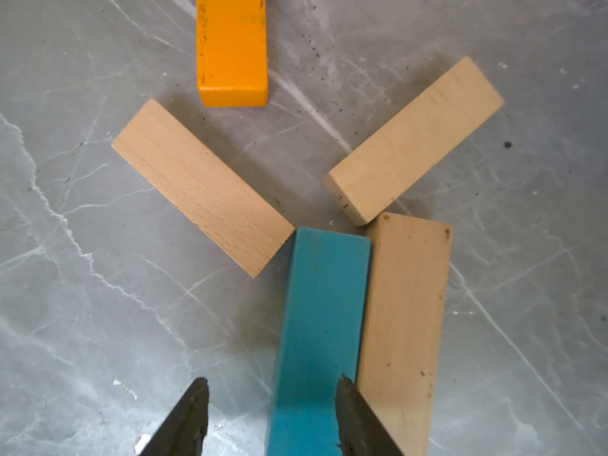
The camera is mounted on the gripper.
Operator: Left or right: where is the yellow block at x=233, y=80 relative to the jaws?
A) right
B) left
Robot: B)
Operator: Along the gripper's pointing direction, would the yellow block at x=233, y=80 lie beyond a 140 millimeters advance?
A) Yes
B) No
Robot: B)
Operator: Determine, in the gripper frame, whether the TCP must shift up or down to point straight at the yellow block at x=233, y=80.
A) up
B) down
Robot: A)
